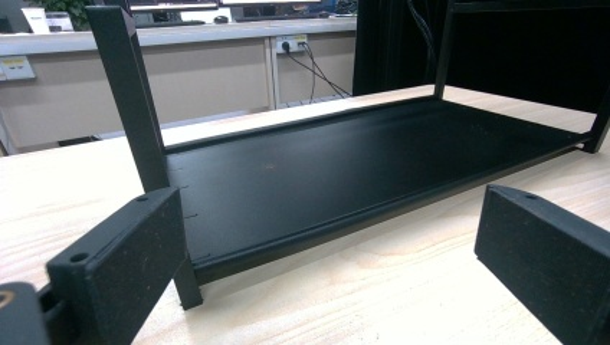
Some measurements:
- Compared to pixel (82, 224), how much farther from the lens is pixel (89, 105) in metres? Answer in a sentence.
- The difference in camera distance, pixel (89, 105) minus pixel (82, 224), is 1.06 m.
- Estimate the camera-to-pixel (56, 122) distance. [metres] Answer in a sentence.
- The range from the camera to pixel (56, 122) is 1.26 m.
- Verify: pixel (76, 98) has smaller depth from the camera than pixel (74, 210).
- no
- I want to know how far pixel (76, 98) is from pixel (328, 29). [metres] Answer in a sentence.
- distance from pixel (76, 98) to pixel (328, 29) is roughly 1.14 m
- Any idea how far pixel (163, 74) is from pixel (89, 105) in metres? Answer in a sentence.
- Pixel (163, 74) and pixel (89, 105) are 0.32 m apart.
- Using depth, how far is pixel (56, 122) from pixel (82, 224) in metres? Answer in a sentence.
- As the crow flies, pixel (56, 122) to pixel (82, 224) is 1.36 m.
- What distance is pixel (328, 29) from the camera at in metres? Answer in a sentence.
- Pixel (328, 29) has a depth from the camera of 1.51 m.
